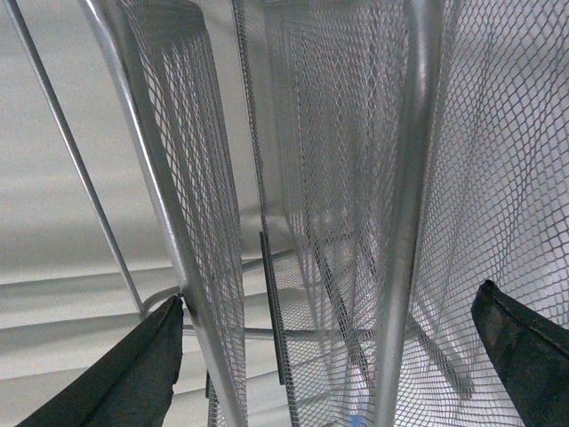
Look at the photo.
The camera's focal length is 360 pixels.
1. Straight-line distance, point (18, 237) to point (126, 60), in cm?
About 48.4 cm.
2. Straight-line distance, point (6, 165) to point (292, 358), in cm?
About 38.8 cm.
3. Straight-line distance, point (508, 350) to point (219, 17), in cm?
About 39.8 cm.
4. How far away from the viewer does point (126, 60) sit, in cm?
Looks like 6.8 cm.
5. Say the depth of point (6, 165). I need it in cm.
Maybe 40.4 cm.
